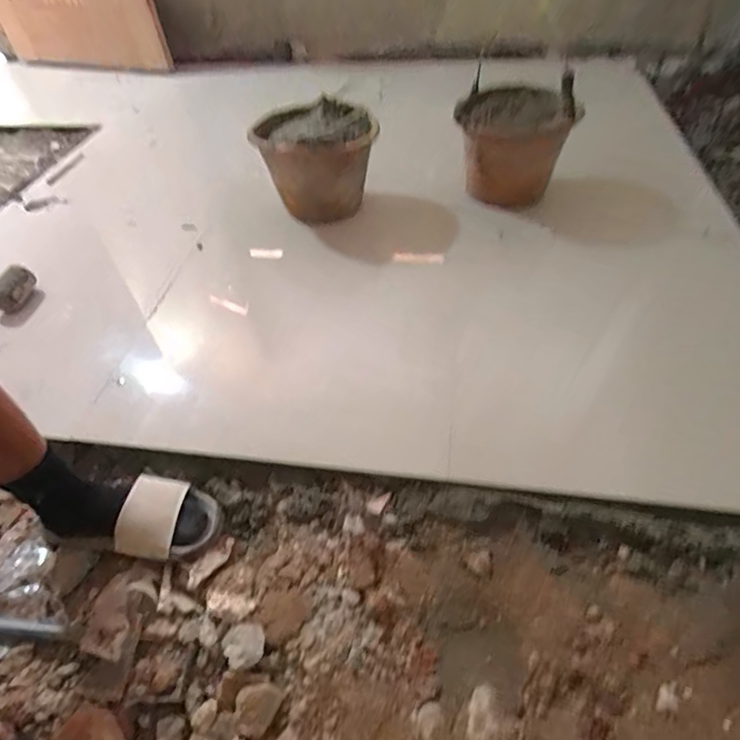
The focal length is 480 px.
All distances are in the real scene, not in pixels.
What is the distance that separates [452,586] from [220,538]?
32.3 cm

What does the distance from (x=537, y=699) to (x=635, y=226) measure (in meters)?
1.009

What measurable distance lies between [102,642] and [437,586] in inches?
15.97

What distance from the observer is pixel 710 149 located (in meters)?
1.289

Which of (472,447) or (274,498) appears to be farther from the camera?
(472,447)

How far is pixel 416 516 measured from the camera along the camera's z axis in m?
0.671

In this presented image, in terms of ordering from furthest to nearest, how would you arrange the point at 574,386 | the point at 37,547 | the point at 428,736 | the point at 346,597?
the point at 574,386, the point at 37,547, the point at 346,597, the point at 428,736

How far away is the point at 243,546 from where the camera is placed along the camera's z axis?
691 mm

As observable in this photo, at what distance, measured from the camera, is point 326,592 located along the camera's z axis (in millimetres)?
634

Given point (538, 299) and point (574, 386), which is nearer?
point (538, 299)

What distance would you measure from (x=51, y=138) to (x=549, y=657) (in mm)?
1997

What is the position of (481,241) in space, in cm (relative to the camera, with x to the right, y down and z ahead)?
(25.9, -29.9, 111.9)

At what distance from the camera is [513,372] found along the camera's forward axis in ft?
4.660

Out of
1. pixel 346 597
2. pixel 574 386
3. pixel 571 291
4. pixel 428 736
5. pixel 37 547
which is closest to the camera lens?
pixel 428 736

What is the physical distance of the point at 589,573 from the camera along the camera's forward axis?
24.44 inches

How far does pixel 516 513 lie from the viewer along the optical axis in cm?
66.5

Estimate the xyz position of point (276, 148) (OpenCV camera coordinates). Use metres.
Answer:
(-0.202, -0.479, 1.044)

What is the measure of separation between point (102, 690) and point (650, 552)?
0.695m

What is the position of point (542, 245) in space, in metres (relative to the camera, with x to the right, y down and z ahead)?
(0.387, -0.279, 1.077)

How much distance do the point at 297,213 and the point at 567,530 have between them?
901 mm

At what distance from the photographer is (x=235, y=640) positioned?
22.91 inches

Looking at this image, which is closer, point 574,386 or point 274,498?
point 274,498

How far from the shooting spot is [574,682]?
0.543m
